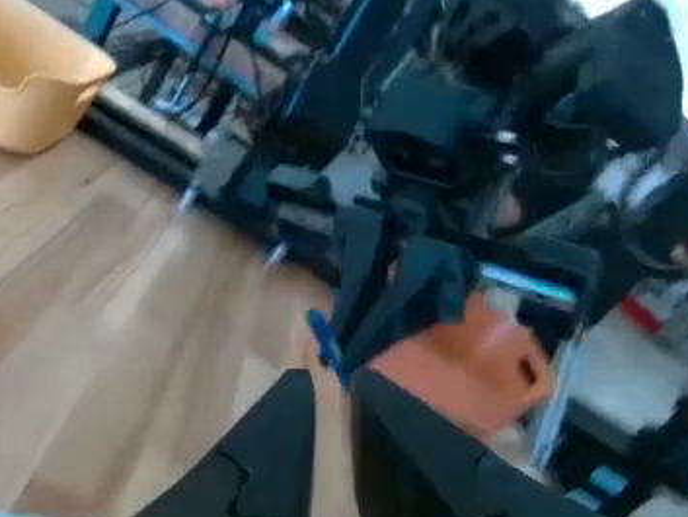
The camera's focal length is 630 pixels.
Of the point at (x=248, y=463) and the point at (x=154, y=278), the shallower in depth is the point at (x=248, y=463).
In this image, the depth of the point at (x=26, y=441) is roughly 0.285m.
The distance of the point at (x=154, y=278) from the point at (x=248, y=463) is about 0.429m.
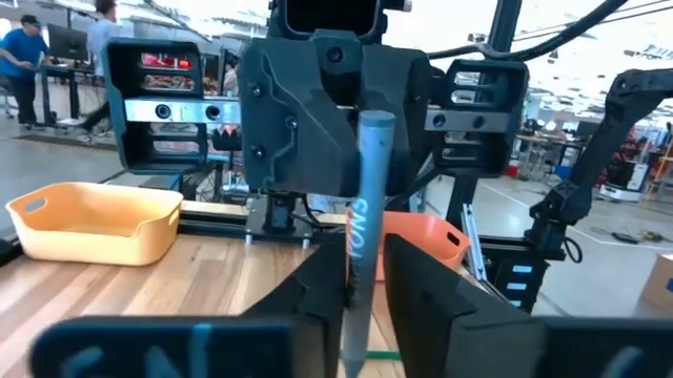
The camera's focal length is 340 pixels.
Of the point at (x=624, y=256) and the point at (x=483, y=296), the shallower in depth is the point at (x=483, y=296).
In this image, the depth of the point at (x=203, y=239) is roughly 0.613m.
The distance of the point at (x=39, y=20) from the point at (x=232, y=250) is about 5.058m.
